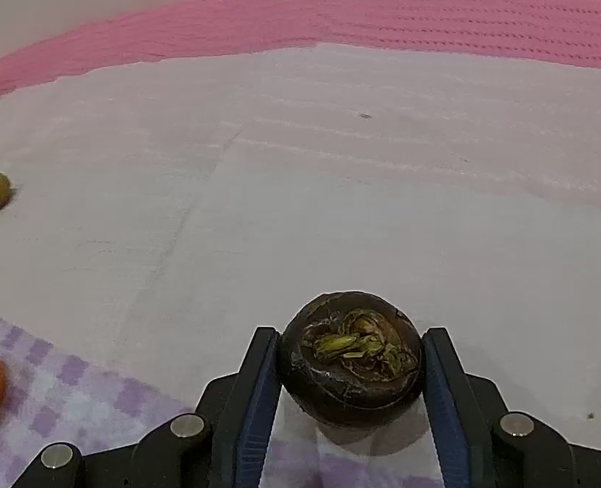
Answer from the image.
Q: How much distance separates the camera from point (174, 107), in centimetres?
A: Point (174, 107) sits about 28.8 centimetres away.
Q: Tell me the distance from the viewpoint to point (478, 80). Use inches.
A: About 9.1 inches from the camera.
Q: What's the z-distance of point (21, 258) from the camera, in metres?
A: Around 0.227 metres.
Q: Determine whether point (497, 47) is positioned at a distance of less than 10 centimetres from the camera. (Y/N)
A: N.
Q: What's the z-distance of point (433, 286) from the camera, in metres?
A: 0.156 metres.
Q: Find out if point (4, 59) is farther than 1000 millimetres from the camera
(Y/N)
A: N.
